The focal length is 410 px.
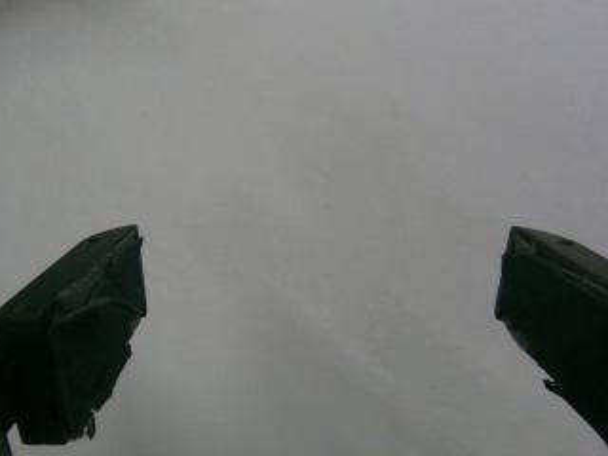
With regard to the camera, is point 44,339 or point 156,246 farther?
point 156,246

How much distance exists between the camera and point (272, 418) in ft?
0.54

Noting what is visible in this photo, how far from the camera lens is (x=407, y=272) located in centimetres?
19.0

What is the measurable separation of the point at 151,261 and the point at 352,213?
0.10 metres

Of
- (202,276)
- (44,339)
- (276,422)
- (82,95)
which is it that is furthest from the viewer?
(82,95)

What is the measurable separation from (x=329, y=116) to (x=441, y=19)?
104mm

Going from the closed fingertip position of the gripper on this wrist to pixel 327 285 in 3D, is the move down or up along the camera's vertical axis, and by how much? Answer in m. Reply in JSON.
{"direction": "down", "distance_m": 0.020}

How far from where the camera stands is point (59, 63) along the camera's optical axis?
258mm

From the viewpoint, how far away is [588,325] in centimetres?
7.1

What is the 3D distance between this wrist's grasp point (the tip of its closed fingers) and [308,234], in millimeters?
88

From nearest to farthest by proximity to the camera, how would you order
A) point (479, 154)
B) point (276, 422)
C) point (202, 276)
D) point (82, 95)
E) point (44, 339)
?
point (44, 339) < point (276, 422) < point (202, 276) < point (479, 154) < point (82, 95)

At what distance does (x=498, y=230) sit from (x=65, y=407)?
0.19m

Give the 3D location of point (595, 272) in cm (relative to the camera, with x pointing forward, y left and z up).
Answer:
(7.2, -4.9, -0.8)

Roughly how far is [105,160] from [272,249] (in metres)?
0.11

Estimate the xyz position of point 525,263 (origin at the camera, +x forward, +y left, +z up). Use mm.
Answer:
(84, -44, -7)

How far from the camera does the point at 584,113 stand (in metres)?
0.23

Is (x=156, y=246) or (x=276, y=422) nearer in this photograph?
(x=276, y=422)

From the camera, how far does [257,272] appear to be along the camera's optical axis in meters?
0.19

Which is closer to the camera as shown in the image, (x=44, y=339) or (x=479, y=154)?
(x=44, y=339)

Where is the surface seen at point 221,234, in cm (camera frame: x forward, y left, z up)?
(20.2, 4.1, -0.3)

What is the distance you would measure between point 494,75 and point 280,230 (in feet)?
0.51

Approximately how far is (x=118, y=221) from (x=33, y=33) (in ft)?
0.56

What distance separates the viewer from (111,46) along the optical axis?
0.861ft

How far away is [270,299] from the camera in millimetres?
187

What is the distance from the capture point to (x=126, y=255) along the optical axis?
3.22 inches

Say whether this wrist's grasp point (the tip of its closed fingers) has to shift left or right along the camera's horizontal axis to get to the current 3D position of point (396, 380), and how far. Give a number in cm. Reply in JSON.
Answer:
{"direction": "right", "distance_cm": 3.5}

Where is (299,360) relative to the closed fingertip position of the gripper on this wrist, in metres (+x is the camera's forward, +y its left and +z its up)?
(0.062, 0.004, -0.049)
